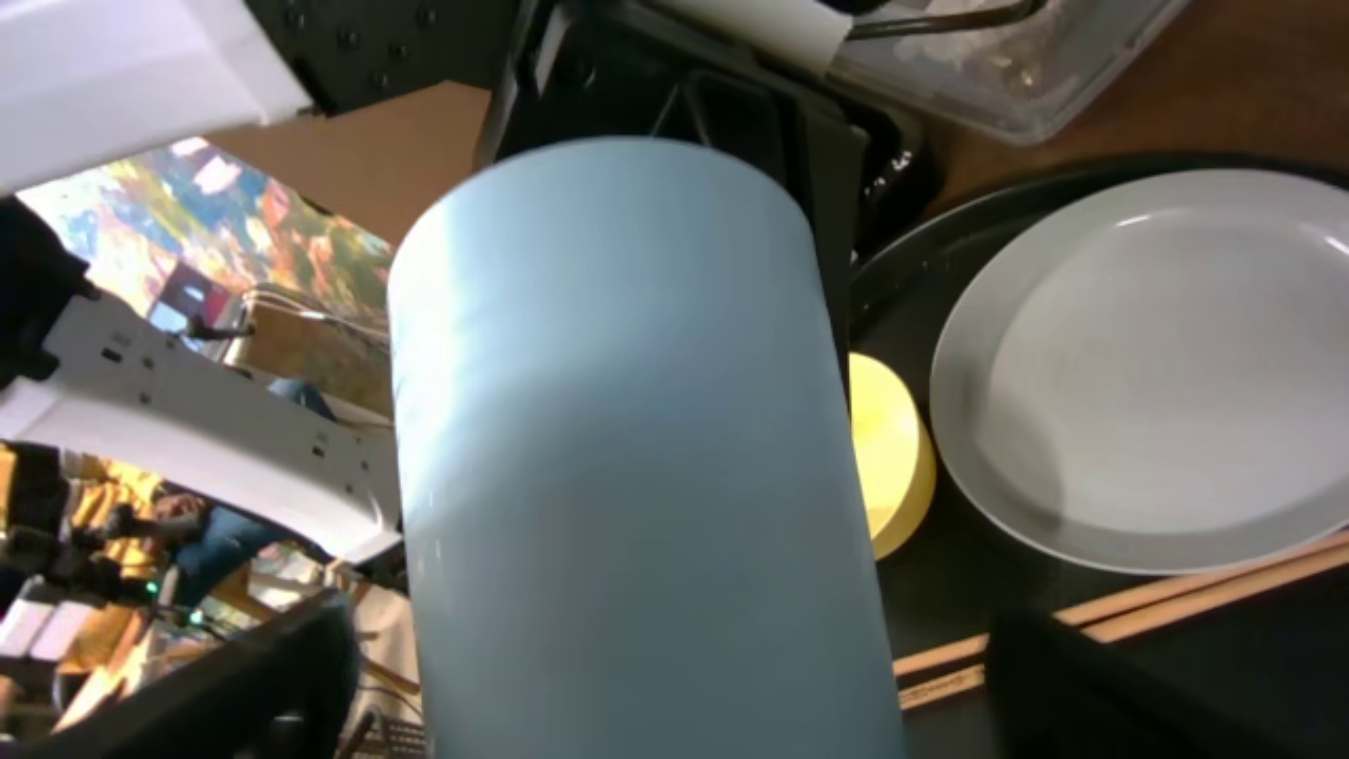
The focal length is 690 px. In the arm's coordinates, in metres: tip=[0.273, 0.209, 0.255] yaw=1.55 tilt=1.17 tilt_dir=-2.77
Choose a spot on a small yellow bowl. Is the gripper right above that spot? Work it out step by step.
Small yellow bowl: pixel (892, 445)
Where the gripper would land: (667, 629)
Error right in the picture ~ -0.057 m (measured in the arm's xy plane; from this camera angle, the point appears right of the landing spot)
Error up in the picture ~ 0.140 m
Picture right, in the arm's axes = (cos(yaw), sin(yaw)) = (cos(1.55), sin(1.55)) = (0.021, 1.000)
Picture up, in the arm's axes = (-sin(yaw), cos(yaw)) = (-1.000, 0.021)
Move = error right * picture right + error up * picture up = -0.057 * (0.021, 1.000) + 0.140 * (-1.000, 0.021) = (-0.141, -0.054) m
Target = tip + move = (0.273, 0.209) + (-0.141, -0.054) = (0.132, 0.155) m
Length of the move = sqrt((-0.141)**2 + (-0.054)**2) = 0.151 m
Lined up (within 0.02 m)? 0.151 >= 0.02, so no
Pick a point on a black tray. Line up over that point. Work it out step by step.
Black tray: pixel (1253, 656)
Where the gripper would land: (667, 629)
Error right in the picture ~ 0.047 m
Error up in the picture ~ 0.032 m (measured in the arm's xy plane; from this camera angle, the point appears below the landing spot)
Picture right, in the arm's axes = (cos(yaw), sin(yaw)) = (cos(1.55), sin(1.55)) = (0.021, 1.000)
Picture up, in the arm's axes = (-sin(yaw), cos(yaw)) = (-1.000, 0.021)
Move = error right * picture right + error up * picture up = 0.047 * (0.021, 1.000) + 0.032 * (-1.000, 0.021) = (-0.031, 0.048) m
Target = tip + move = (0.273, 0.209) + (-0.031, 0.048) = (0.242, 0.257) m
Length of the move = sqrt((-0.031)**2 + 0.048**2) = 0.057 m
Lined up already (within 0.02 m)? 0.057 >= 0.02, so no
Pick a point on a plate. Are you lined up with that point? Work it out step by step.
Plate: pixel (1141, 367)
Where the gripper would land: (667, 629)
Error right in the picture ~ 0.053 m
Error up in the picture ~ 0.156 m
Picture right, in the arm's axes = (cos(yaw), sin(yaw)) = (cos(1.55), sin(1.55)) = (0.021, 1.000)
Picture up, in the arm's axes = (-sin(yaw), cos(yaw)) = (-1.000, 0.021)
Move = error right * picture right + error up * picture up = 0.053 * (0.021, 1.000) + 0.156 * (-1.000, 0.021) = (-0.155, 0.056) m
Target = tip + move = (0.273, 0.209) + (-0.155, 0.056) = (0.118, 0.265) m
Length of the move = sqrt((-0.155)**2 + 0.056**2) = 0.165 m
Lined up (within 0.02 m)? 0.165 >= 0.02, so no
